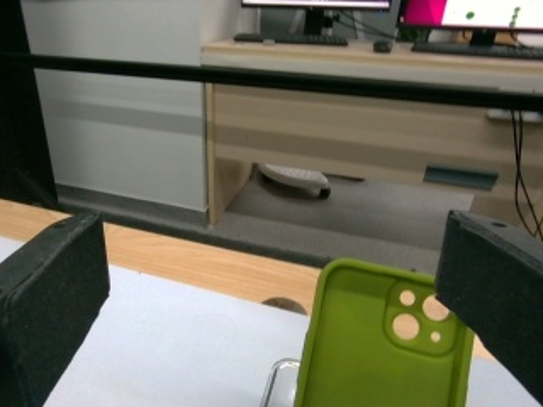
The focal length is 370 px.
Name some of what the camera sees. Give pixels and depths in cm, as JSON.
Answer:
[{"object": "green phone case", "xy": [380, 345], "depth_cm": 19.4}]

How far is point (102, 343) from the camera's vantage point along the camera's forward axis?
0.29 m

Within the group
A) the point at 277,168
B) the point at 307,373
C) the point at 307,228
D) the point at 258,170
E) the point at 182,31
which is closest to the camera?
the point at 307,373

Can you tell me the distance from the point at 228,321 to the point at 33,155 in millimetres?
1389

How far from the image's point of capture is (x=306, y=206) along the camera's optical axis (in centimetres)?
182.9

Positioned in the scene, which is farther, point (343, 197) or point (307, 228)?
point (343, 197)

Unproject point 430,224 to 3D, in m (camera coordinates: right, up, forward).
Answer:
(0.715, -0.097, 1.734)

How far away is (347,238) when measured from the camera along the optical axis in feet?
5.24

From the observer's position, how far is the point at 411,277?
19.2 cm

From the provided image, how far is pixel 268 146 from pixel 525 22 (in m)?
0.94

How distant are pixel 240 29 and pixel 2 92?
980 millimetres

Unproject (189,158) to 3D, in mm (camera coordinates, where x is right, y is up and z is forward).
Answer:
(-333, 181, 1466)

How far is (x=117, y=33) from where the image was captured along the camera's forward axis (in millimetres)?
1288

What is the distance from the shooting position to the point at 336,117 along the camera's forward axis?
1272 mm

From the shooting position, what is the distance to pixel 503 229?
0.09 m

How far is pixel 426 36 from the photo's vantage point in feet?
4.97

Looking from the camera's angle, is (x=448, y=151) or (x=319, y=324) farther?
(x=448, y=151)

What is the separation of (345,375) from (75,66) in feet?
4.00
